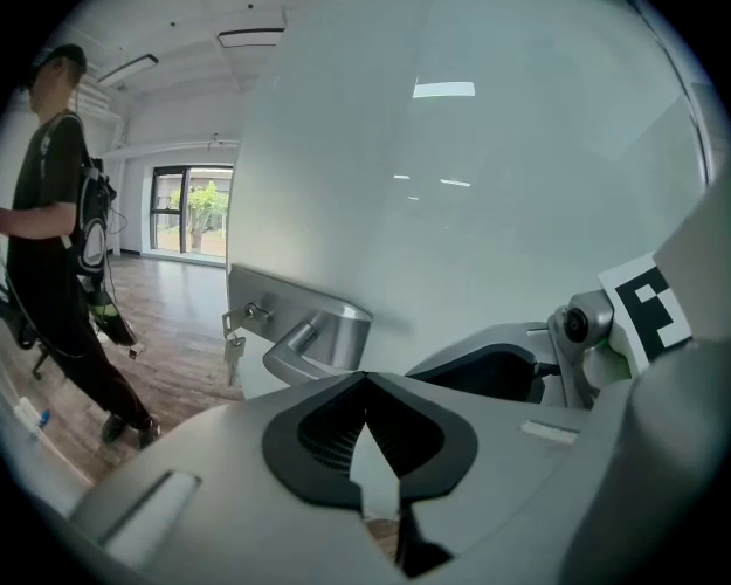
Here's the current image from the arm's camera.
| nearer the camera, pixel (223, 389) or pixel (201, 265) | pixel (223, 389) |
| pixel (209, 250) depth value | 274 cm |
| closer: pixel (204, 325) or pixel (214, 259) | pixel (204, 325) |
| distance camera to pixel (219, 387) | 93 cm |
| depth at pixel (214, 288) | 202 cm |
